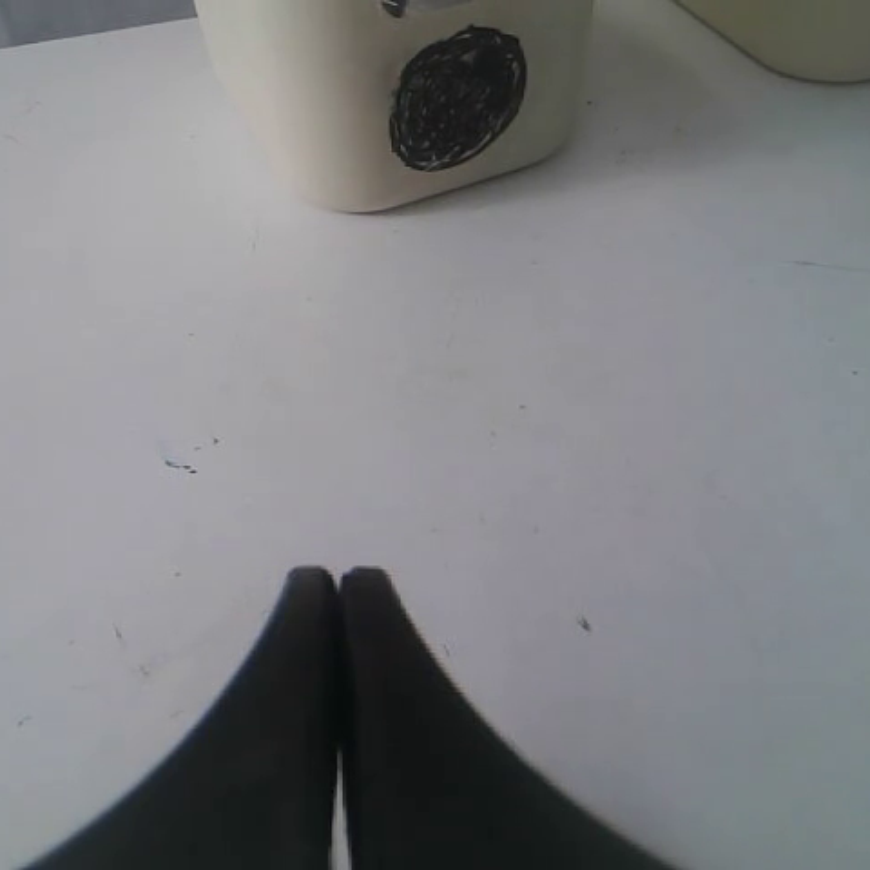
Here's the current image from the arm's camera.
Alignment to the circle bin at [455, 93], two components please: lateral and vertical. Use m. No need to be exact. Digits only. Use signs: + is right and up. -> 0.05, 0.06
